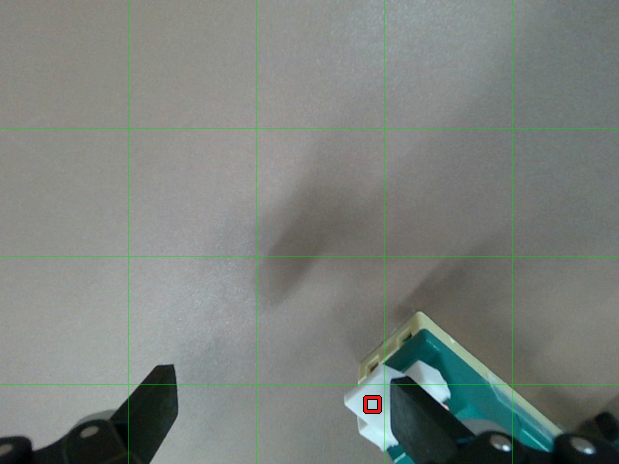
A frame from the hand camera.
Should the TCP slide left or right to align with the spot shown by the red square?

right

